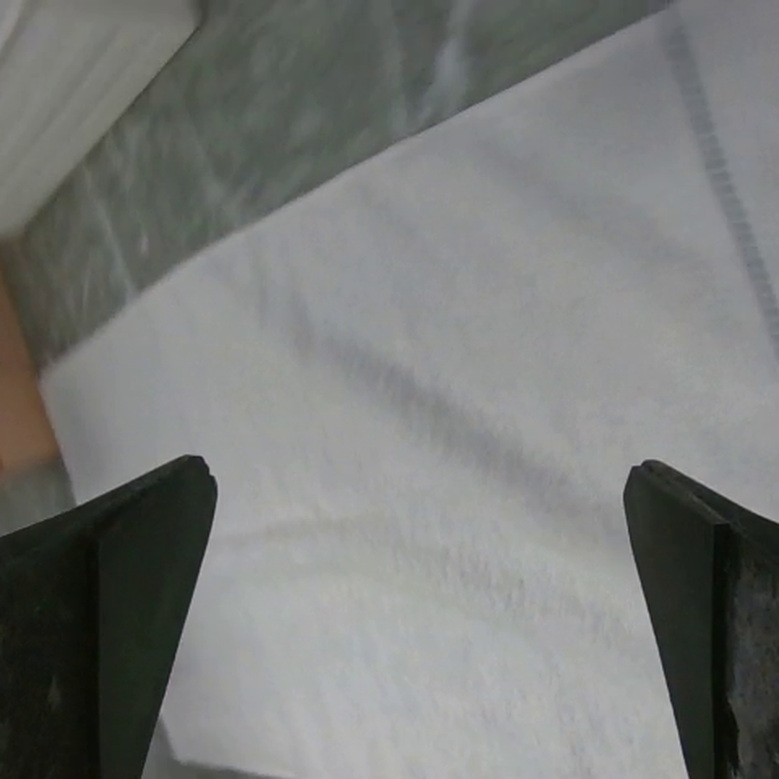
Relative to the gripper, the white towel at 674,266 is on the right.
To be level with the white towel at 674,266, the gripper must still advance 8.3 cm.
